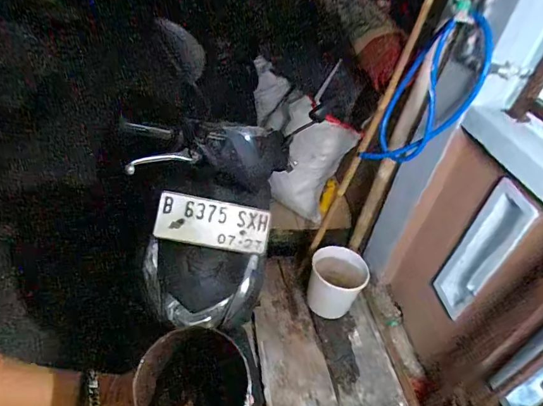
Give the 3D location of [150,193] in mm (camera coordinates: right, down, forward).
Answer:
(-305, -25, 961)

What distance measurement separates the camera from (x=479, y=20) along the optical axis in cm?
122.5

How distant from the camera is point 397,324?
73.19 inches

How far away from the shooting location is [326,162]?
7.228ft

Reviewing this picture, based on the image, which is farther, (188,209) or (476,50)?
(476,50)

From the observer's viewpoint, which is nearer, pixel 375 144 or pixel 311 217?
pixel 375 144

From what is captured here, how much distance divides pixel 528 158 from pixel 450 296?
57.4cm

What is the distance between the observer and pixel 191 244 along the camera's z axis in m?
0.94

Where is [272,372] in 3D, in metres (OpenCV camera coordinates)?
(0.003, 0.679, 1.527)

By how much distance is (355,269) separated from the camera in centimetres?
177.2

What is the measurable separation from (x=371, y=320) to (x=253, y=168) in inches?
47.30

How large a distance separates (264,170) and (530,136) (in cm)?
84.2

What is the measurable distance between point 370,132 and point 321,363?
3.376 feet

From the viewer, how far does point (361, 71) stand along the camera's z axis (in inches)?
76.20

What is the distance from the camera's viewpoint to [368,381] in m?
1.61

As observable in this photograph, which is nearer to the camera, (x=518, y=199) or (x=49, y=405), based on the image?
(x=49, y=405)

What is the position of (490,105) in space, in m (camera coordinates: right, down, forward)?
(0.746, -0.333, 1.360)

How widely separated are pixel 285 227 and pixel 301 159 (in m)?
0.41

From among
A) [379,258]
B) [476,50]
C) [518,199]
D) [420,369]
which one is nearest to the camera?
[518,199]

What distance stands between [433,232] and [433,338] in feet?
1.60

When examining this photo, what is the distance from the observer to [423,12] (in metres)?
1.49

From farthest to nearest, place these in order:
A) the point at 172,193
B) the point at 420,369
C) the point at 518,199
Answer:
the point at 420,369
the point at 518,199
the point at 172,193

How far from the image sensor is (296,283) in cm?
192.1
